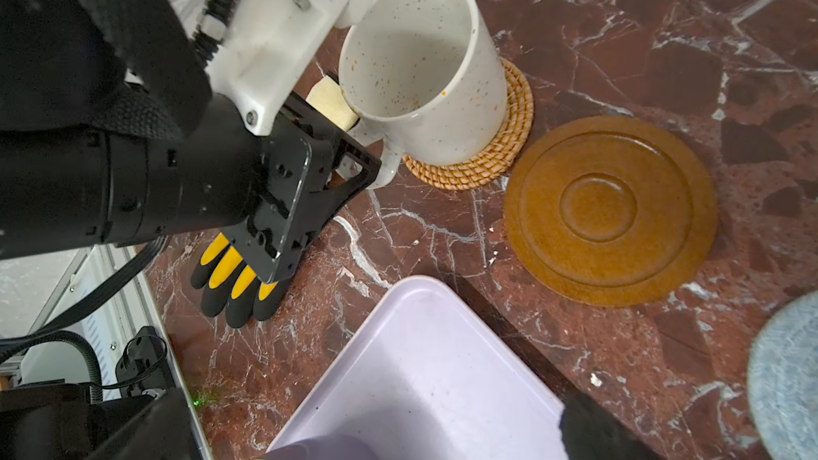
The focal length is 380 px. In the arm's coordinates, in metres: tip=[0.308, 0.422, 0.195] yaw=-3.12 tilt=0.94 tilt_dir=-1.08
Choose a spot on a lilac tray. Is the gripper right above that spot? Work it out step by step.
Lilac tray: pixel (426, 387)
Where the gripper would land: (512, 363)
Error right in the picture ≈ -0.061 m
Error up in the picture ≈ -0.018 m
Picture right, in the arm's axes = (cos(yaw), sin(yaw)) = (cos(-3.12), sin(-3.12)) = (-1.000, -0.022)
Picture up, in the arm's axes = (-sin(yaw), cos(yaw)) = (0.022, -1.000)
Move = error right × picture right + error up × picture up = -0.061 × (-1.000, -0.022) + (-0.018) × (0.022, -1.000) = (0.061, 0.019) m
Target = tip + move = (0.308, 0.422) + (0.061, 0.019) = (0.369, 0.441) m
Distance to move = √(0.061² + 0.019²) = 0.064 m
Lined up (within 0.02 m)? 0.064 ≥ 0.02, so no
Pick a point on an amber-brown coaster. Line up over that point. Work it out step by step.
Amber-brown coaster: pixel (609, 205)
Where the gripper would land: (512, 363)
Error right in the picture ≈ 0.067 m
Error up in the picture ≈ 0.084 m
Picture right, in the arm's axes = (cos(yaw), sin(yaw)) = (cos(-3.12), sin(-3.12)) = (-1.000, -0.022)
Picture up, in the arm's axes = (-sin(yaw), cos(yaw)) = (0.022, -1.000)
Move = error right × picture right + error up × picture up = 0.067 × (-1.000, -0.022) + 0.084 × (0.022, -1.000) = (-0.065, -0.085) m
Target = tip + move = (0.308, 0.422) + (-0.065, -0.085) = (0.243, 0.337) m
Distance to move = √((-0.065)² + (-0.085)²) = 0.107 m
Lined up to begin with (within 0.02 m)? 0.107 ≥ 0.02, so no
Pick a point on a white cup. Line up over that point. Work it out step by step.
White cup: pixel (452, 116)
Where the gripper would land: (512, 363)
Error right in the picture ≈ -0.001 m
Error up in the picture ≈ 0.124 m
Picture right, in the arm's axes = (cos(yaw), sin(yaw)) = (cos(-3.12), sin(-3.12)) = (-1.000, -0.022)
Picture up, in the arm's axes = (-sin(yaw), cos(yaw)) = (0.022, -1.000)
Move = error right × picture right + error up × picture up = -0.001 × (-1.000, -0.022) + 0.124 × (0.022, -1.000) = (0.004, -0.124) m
Target = tip + move = (0.308, 0.422) + (0.004, -0.124) = (0.312, 0.298) m
Distance to move = √(0.004² + (-0.124)²) = 0.124 m
Lined up to begin with (within 0.02 m)? 0.124 ≥ 0.02, so no
